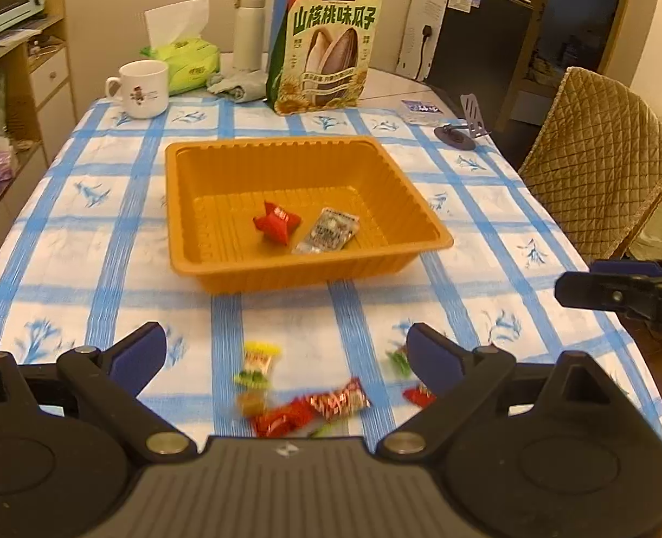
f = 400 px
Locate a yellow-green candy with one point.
(258,360)
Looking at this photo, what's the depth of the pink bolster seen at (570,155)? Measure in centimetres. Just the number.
No pink bolster in view
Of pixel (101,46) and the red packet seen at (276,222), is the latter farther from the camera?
Nope
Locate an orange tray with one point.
(210,266)
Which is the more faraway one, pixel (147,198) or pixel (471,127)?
pixel (471,127)
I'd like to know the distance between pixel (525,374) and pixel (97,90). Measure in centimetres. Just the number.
160.3
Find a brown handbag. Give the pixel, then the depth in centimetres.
Not in the image
